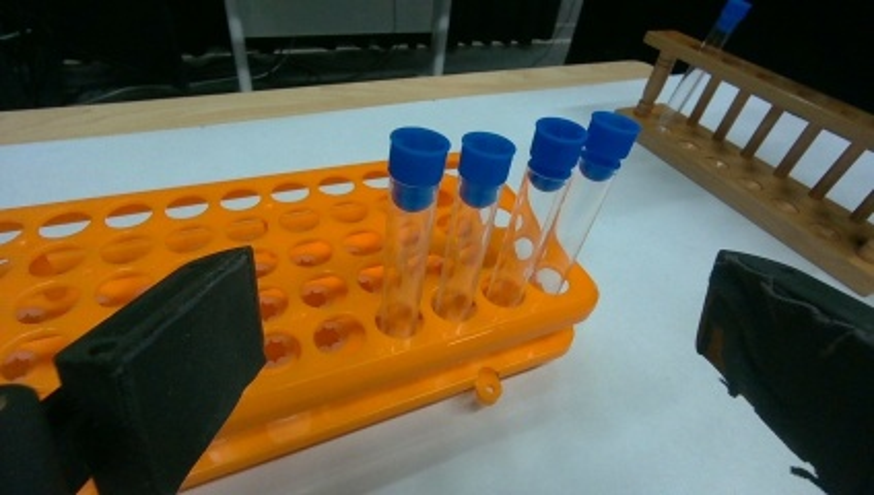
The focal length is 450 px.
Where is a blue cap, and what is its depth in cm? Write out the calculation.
Location: (487, 149)
Endpoints: (487, 133), (487, 205)
Span in pixels = 205 - 133 = 72 px
Actual span ≈ 2.2 cm
Depth = focal length · actual span / span in pixels = 450 · 2.2 / 72 = 13.8 cm
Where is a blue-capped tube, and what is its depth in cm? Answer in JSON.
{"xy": [419, 145], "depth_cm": 12.4}
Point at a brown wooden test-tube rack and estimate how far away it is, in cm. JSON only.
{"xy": [827, 232], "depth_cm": 31.2}
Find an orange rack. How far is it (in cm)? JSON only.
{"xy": [89, 250], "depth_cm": 17.4}
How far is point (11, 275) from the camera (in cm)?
16.2
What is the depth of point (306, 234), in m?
0.196
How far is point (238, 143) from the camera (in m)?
0.329
